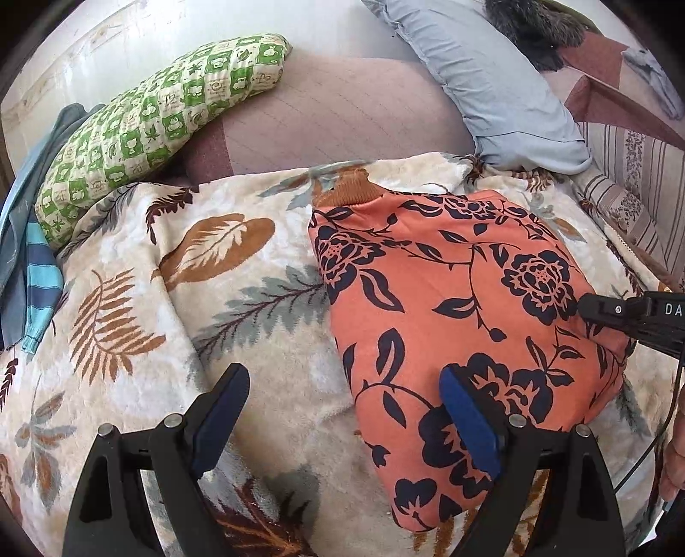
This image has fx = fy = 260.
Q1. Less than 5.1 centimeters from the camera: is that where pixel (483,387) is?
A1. no

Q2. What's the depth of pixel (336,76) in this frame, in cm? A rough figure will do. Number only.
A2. 34

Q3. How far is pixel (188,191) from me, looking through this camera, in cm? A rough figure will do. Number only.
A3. 32

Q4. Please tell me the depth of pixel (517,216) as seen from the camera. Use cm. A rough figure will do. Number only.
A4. 22

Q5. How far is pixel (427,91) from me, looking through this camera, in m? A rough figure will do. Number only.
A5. 0.36

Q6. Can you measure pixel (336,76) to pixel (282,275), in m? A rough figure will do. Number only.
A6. 0.38

